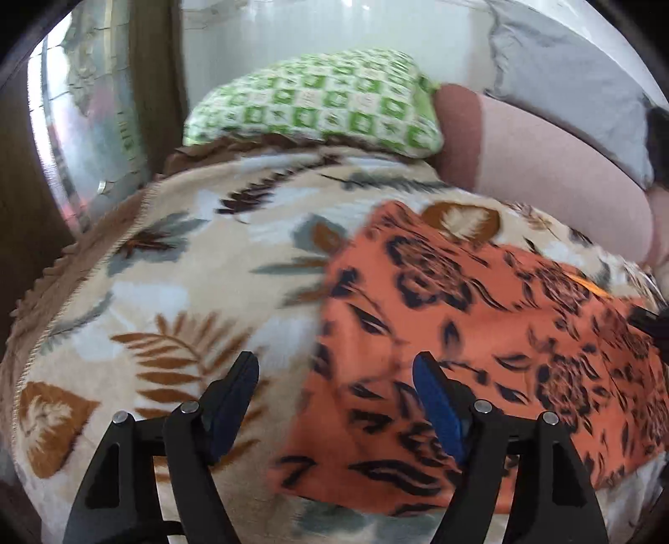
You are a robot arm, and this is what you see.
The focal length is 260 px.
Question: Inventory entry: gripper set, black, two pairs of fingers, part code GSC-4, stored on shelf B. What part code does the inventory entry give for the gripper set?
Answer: GSC-4

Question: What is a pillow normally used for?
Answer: Resting your head on

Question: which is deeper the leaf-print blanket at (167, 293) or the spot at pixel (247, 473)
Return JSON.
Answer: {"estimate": "leaf-print blanket at (167, 293)"}

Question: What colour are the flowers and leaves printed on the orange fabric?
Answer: Black or very dark

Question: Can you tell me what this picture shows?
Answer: Black gripper fingers reach toward a piece of floral-patterned fabric lying on a leaf-print blanket, with several pillows or cushions behind it.

